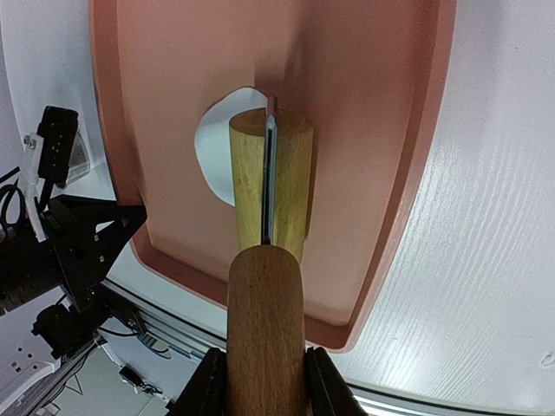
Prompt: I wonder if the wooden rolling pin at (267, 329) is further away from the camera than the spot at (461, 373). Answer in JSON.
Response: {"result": false}

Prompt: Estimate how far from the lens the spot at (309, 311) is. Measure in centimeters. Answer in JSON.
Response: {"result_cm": 25.5}

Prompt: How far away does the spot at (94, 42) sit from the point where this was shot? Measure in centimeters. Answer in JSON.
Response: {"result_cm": 18.4}

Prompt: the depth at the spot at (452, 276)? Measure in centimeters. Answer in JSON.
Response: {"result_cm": 18.5}

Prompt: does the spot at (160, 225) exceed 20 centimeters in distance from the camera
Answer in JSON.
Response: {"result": true}

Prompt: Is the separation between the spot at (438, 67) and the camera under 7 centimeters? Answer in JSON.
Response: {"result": false}

